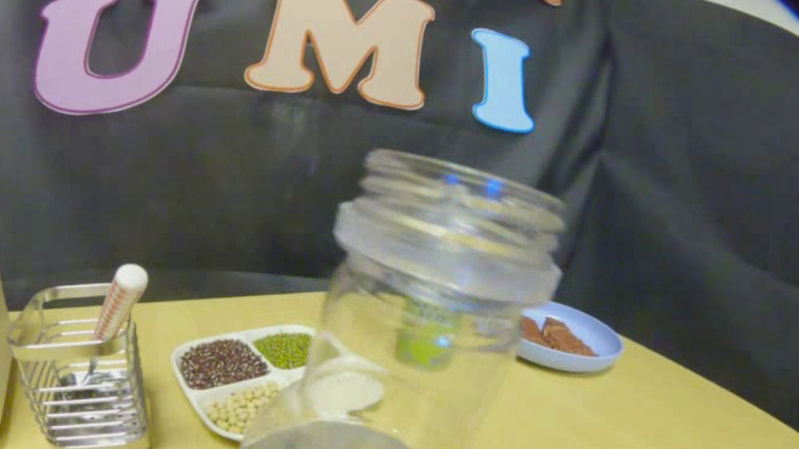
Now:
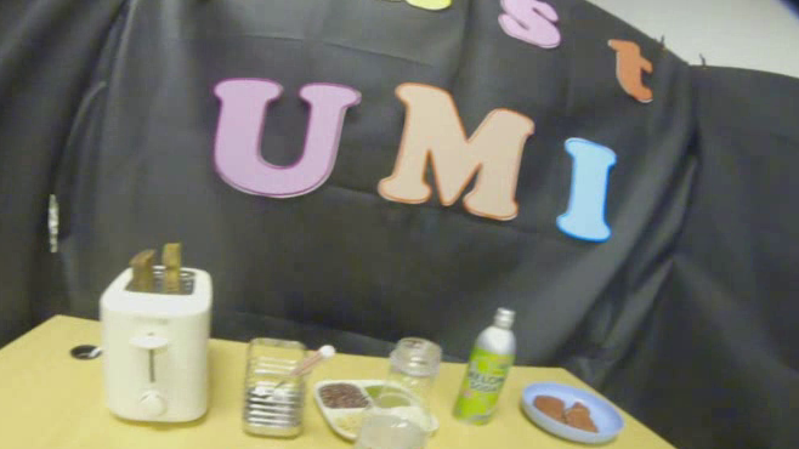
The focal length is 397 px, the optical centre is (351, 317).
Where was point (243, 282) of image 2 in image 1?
[79, 228]
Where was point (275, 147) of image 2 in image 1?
[108, 54]
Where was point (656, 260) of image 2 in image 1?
[584, 156]
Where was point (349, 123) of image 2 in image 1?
[203, 12]
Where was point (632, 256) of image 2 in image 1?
[559, 152]
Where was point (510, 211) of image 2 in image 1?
[416, 100]
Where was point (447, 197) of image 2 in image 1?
[336, 83]
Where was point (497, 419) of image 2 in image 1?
[460, 356]
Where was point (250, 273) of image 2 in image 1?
[87, 215]
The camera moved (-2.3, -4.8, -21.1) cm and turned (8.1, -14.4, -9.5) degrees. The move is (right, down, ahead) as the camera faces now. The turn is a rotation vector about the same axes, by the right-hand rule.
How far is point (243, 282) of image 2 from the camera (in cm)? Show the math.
Match in image 1: (79, 228)
Lens distortion: too large to triangulate
Depth ~ 80.9 cm
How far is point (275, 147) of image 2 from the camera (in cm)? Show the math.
Match in image 1: (108, 54)
Lens distortion: too large to triangulate
Depth ~ 70.3 cm
